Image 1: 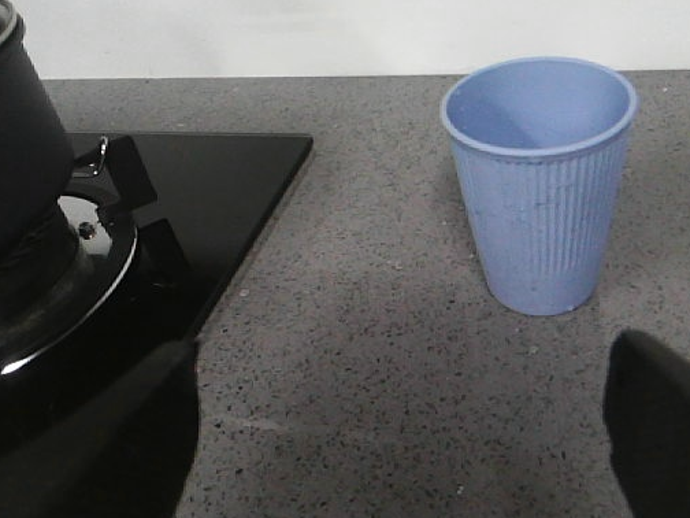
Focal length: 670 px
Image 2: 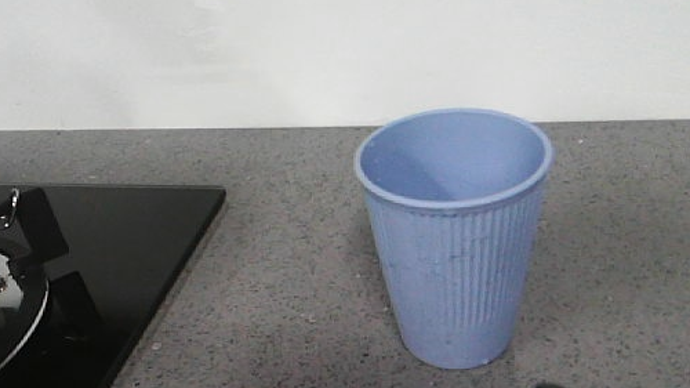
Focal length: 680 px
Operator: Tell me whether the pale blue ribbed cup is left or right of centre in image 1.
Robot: right
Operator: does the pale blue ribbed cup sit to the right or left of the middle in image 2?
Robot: right
